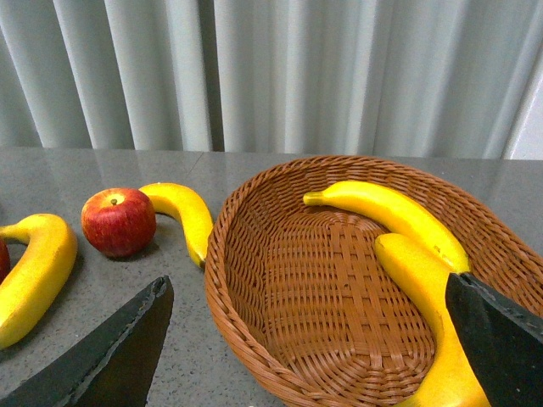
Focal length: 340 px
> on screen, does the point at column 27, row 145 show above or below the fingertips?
Above.
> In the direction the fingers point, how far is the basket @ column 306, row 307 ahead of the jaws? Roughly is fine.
About 13 centimeters.
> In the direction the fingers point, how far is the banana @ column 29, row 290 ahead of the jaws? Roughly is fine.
About 12 centimeters.
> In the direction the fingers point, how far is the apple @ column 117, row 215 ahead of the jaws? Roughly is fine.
About 20 centimeters.
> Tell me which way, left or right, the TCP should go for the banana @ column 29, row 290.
Left.
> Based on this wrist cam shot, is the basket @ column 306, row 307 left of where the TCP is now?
No.
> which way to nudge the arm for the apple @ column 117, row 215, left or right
Left.
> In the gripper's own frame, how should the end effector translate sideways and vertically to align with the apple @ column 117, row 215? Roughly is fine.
Left: 16 centimeters and down: 10 centimeters.
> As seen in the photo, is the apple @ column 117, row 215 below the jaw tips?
No.
